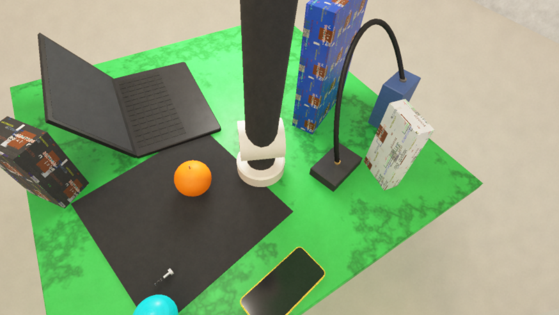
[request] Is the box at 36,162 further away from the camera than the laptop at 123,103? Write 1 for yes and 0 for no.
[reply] 0
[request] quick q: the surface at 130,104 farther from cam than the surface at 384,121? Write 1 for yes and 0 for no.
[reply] 1
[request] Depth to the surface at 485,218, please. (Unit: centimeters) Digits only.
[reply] 132.8
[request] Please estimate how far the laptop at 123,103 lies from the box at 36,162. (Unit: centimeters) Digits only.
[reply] 30.4
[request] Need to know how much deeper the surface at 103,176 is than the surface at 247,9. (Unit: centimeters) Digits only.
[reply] 35.0
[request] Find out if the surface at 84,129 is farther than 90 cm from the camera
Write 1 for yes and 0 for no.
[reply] 0
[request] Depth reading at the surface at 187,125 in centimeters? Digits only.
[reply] 74.7
